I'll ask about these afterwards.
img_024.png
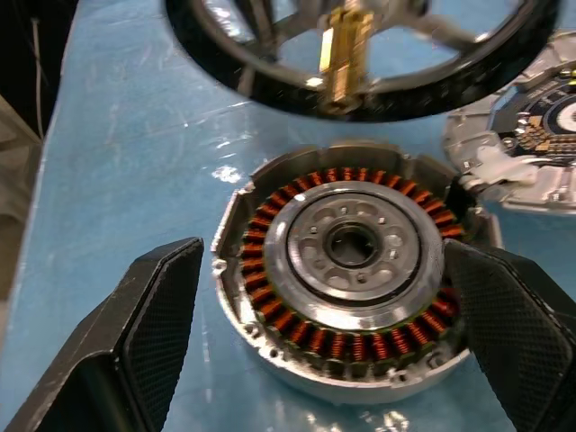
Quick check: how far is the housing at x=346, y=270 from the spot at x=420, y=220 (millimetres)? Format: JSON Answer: {"value_mm": 33}
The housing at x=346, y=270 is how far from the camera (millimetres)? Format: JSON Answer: {"value_mm": 115}
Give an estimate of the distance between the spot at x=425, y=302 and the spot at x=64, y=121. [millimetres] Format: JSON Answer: {"value_mm": 267}
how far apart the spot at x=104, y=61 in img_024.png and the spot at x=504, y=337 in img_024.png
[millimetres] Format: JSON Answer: {"value_mm": 345}
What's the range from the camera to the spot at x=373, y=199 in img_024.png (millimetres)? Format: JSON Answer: {"value_mm": 132}
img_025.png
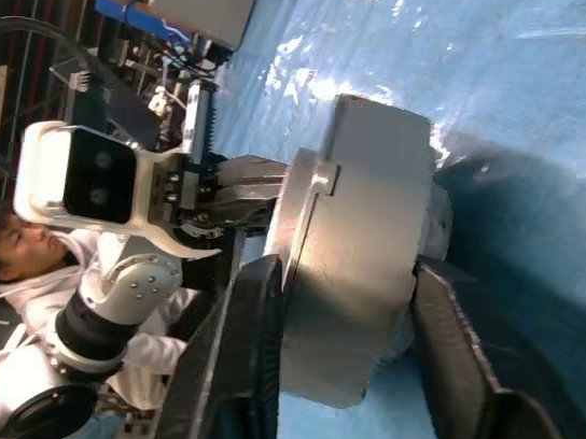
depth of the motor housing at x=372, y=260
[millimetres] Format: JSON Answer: {"value_mm": 88}
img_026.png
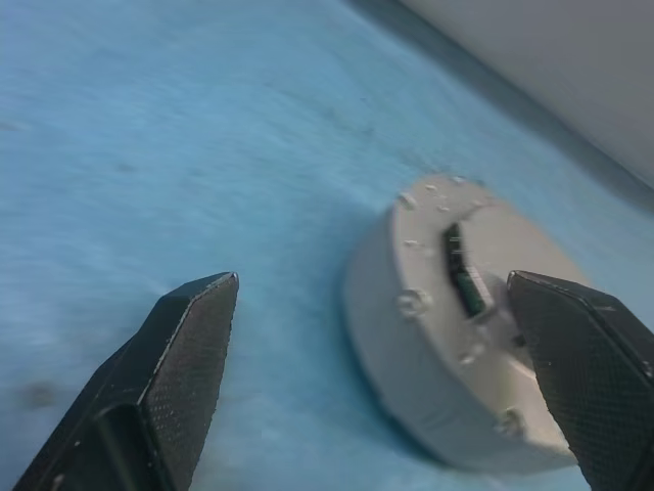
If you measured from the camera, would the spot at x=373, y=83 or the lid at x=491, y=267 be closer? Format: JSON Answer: {"value": "lid at x=491, y=267"}
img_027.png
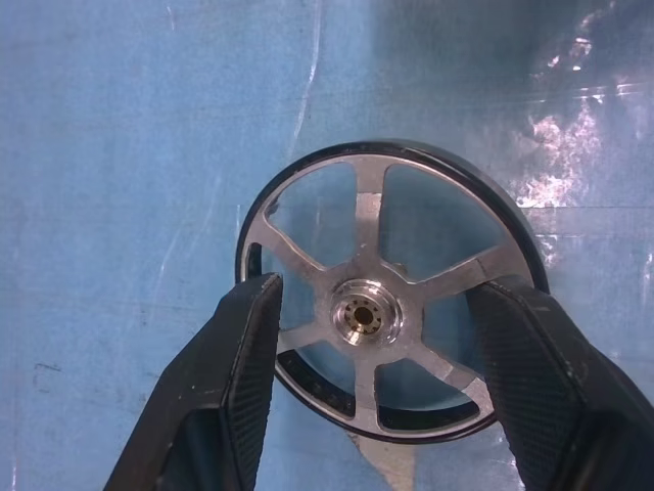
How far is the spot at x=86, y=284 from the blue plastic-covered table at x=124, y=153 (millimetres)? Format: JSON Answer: {"value_mm": 62}
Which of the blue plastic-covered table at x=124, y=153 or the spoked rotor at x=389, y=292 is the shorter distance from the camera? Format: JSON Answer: {"value": "spoked rotor"}
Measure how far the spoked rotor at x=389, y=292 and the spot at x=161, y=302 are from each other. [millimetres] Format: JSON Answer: {"value_mm": 109}
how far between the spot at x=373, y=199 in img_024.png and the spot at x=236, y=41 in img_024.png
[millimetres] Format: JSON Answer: {"value_mm": 72}
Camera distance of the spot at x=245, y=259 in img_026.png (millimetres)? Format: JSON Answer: {"value_mm": 130}
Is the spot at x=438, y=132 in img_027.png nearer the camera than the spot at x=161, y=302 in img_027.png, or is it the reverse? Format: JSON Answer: {"value": "spot at x=438, y=132 in img_027.png"}
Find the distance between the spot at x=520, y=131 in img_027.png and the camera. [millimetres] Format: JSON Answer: {"value_mm": 121}
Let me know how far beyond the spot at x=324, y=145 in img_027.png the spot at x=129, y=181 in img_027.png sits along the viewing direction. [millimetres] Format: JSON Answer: {"value_mm": 30}
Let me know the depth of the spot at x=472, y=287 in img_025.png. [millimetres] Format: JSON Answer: {"value_mm": 74}
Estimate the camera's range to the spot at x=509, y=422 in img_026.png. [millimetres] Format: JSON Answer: {"value_mm": 91}
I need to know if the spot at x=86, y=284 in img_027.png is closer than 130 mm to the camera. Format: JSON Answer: {"value": false}
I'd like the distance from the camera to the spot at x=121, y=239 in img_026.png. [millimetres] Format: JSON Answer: {"value_mm": 114}
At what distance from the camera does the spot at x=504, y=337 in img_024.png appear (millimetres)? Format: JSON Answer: {"value_mm": 73}
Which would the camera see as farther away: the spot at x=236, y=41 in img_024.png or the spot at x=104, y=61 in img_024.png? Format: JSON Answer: {"value": "spot at x=104, y=61 in img_024.png"}
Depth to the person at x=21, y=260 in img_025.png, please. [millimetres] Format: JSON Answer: {"value_mm": 944}
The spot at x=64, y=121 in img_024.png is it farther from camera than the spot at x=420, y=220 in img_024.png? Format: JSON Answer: {"value": true}
